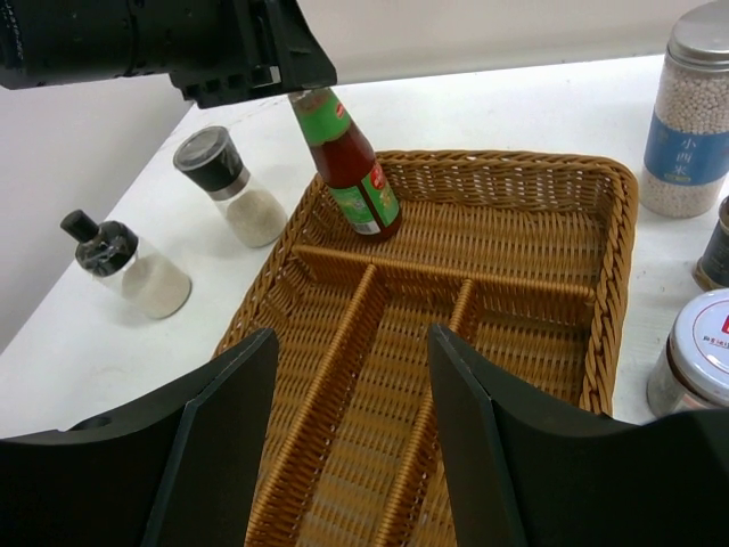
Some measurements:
Question: Measure the gap from the fingertips to the bottle at 359,182. Report lengths in centimetres. Answer in a sentence.
Answer: I estimate 25.5 centimetres.

